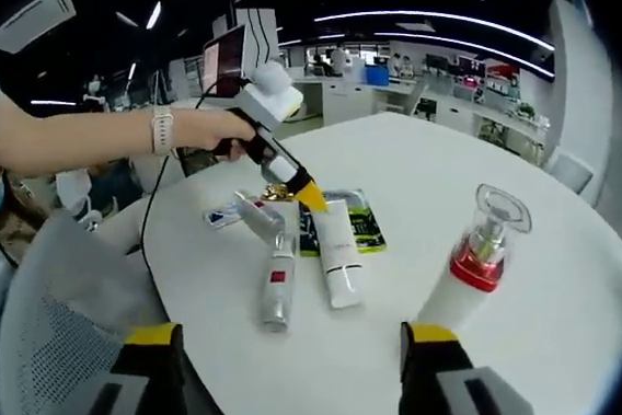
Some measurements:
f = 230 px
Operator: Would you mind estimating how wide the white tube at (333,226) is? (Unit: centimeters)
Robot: 4.1cm
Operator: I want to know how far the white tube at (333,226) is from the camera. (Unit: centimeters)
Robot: 30.5cm
